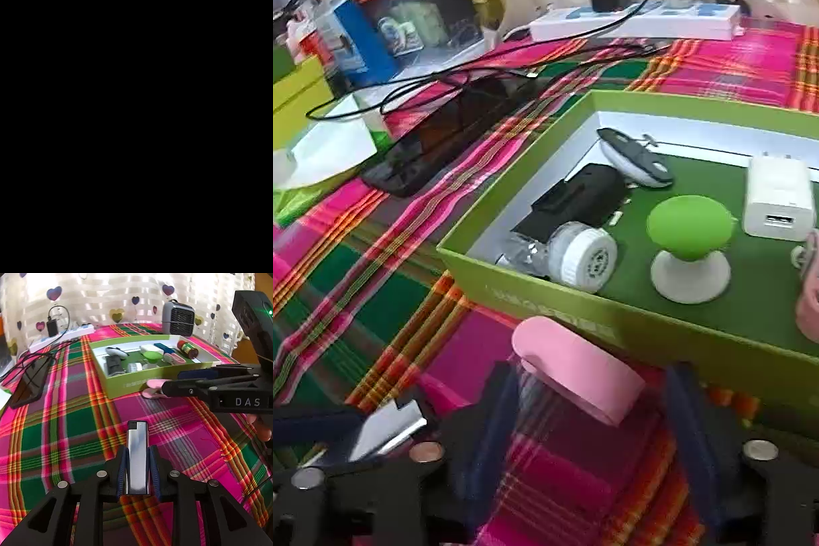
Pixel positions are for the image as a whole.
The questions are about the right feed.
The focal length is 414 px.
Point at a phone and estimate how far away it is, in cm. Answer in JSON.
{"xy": [451, 134], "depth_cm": 29.6}
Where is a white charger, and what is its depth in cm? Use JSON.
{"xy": [780, 205], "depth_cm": 16.3}
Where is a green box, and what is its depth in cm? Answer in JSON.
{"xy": [794, 355], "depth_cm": 10.3}
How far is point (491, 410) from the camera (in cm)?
9.2
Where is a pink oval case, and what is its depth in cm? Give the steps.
Pixel: (579, 366)
Edge pixels: (516, 326), (633, 408)
Size in the image = sqrt((633 - 516)^2 + (408 - 326)^2) = 143 px
True size: about 4.9 cm
Depth = focal length * true size / size in the image = 414 * 4.9 / 143 = 14.2 cm
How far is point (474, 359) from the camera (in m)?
0.167
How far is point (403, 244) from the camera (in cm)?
23.0
